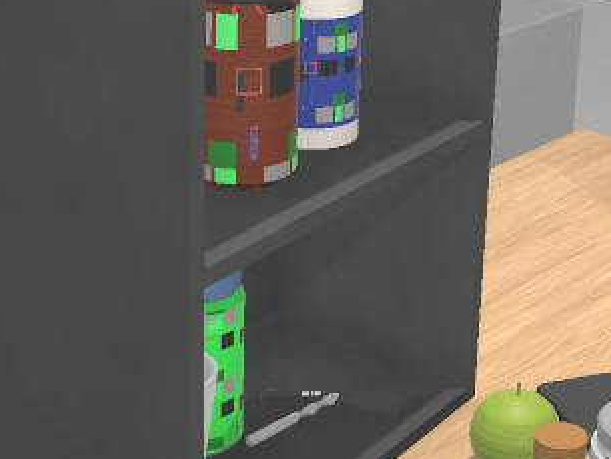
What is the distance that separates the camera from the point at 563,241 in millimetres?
1579

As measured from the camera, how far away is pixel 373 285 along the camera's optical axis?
51.22 inches

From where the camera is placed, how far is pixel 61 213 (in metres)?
0.98

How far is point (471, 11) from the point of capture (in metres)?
1.17

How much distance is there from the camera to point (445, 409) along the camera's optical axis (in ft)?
4.12

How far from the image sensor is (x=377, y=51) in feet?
4.03

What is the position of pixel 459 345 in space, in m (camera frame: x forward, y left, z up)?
(1.270, -0.120, -0.091)

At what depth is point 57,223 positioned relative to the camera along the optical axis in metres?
0.98

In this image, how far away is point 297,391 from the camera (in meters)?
1.26

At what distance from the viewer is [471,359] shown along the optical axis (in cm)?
127.3
